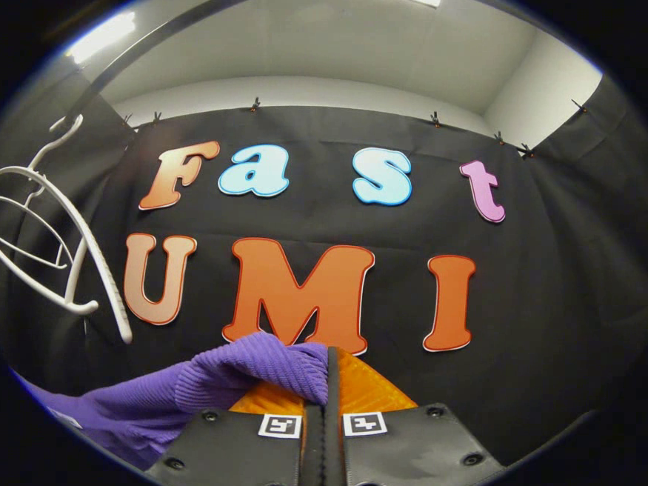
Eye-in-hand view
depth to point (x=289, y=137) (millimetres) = 687
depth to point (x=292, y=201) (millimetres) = 594
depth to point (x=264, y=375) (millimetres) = 89
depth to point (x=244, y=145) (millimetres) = 673
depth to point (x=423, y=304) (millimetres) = 515
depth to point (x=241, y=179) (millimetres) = 615
